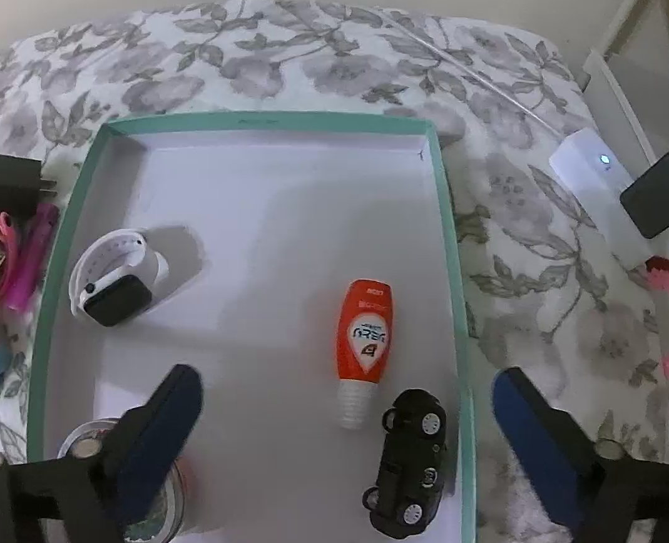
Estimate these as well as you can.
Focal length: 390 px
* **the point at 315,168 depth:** 24.8 cm
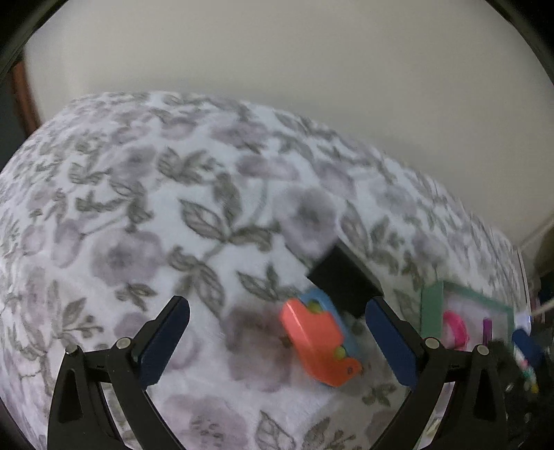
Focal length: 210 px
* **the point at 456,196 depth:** 28.9 cm
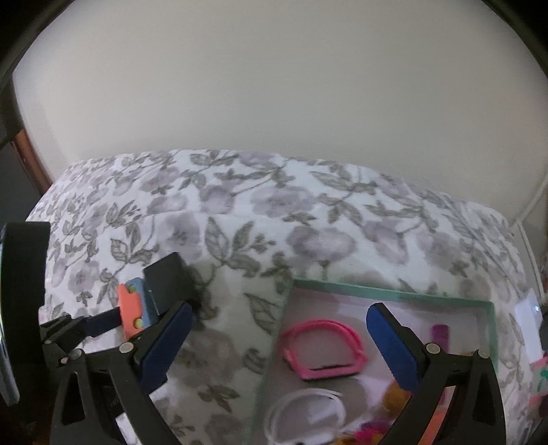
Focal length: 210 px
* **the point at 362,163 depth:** 30.7 cm
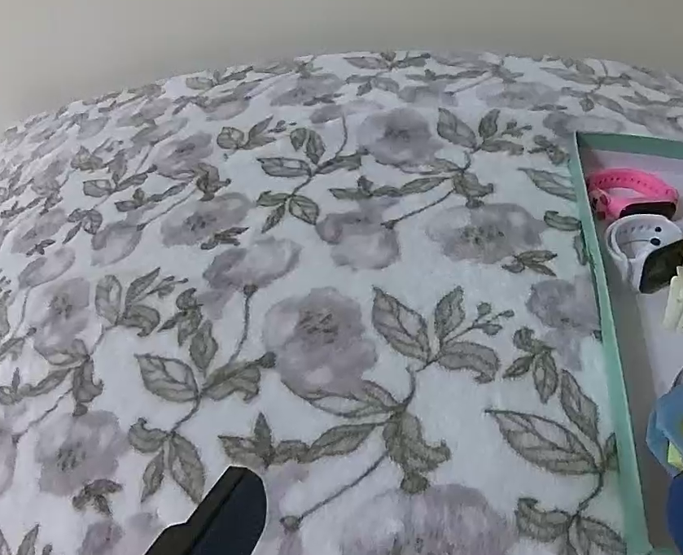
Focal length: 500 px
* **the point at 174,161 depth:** 45.6 cm
